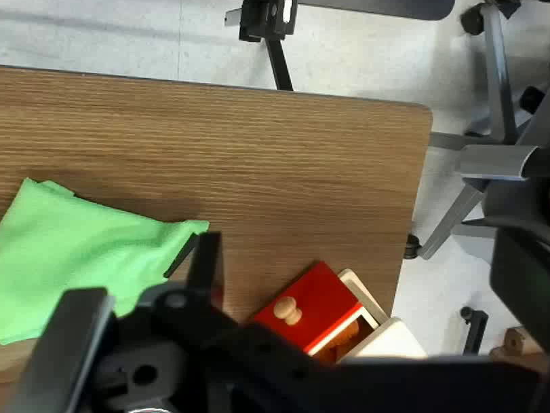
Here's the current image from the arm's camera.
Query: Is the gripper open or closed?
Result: The gripper looks open, with a gap between its dark fingers.
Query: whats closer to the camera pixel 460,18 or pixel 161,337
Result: Pixel 161,337.
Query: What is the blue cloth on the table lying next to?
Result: The cloth is green, not blue; it's by the gripper.
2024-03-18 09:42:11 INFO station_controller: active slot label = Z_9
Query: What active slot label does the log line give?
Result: Z_9
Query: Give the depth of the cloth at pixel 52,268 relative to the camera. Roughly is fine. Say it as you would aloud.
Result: Forty-five centimetres.
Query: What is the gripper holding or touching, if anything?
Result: Possibly the cloth, but contact isn't clear.
